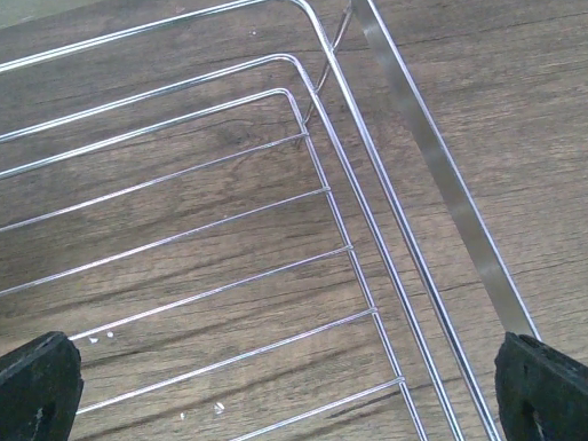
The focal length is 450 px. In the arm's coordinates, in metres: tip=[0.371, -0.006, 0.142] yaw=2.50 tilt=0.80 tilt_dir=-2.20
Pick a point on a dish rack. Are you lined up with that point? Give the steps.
Dish rack: pixel (90, 217)
Where the gripper would land, going straight down: (290, 365)
Offset right in the image ≈ -0.106 m
Offset up in the image ≈ 0.074 m
Image right, in the arm's axes = (cos(yaw), sin(yaw)) = (cos(2.50), sin(2.50)) = (-0.801, 0.598)
Image up, in the arm's axes = (-sin(yaw), cos(yaw)) = (-0.598, -0.801)
Move = offset right × image right + offset up × image up = -0.106 × (-0.801, 0.598) + 0.074 × (-0.598, -0.801) = (0.041, -0.123) m
Target = tip + move = (0.371, -0.006) + (0.041, -0.123) = (0.412, -0.129) m
Length of the move = √(0.041² + (-0.123)²) = 0.130 m
Lined up (within 0.02 m)? 0.130 ≥ 0.02, so no
